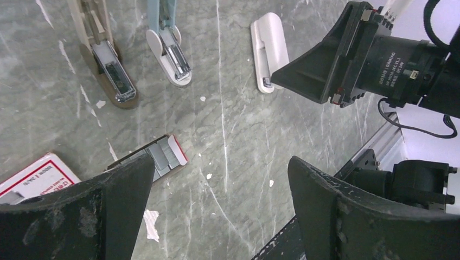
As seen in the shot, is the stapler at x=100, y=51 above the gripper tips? yes
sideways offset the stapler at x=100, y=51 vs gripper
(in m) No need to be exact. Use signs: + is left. 0.11
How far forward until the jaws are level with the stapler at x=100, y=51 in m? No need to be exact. 0.10
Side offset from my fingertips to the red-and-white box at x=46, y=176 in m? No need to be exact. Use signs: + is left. 0.14
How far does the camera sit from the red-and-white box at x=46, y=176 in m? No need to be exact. 0.18
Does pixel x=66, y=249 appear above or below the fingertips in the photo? below
